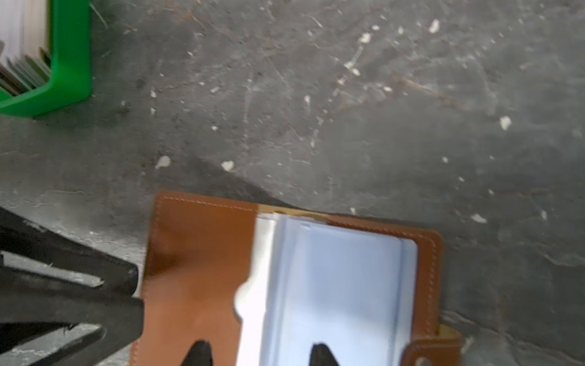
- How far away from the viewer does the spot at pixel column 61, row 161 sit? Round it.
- 10 inches
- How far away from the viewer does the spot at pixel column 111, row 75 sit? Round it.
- 10 inches
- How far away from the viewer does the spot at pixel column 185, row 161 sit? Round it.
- 9 inches
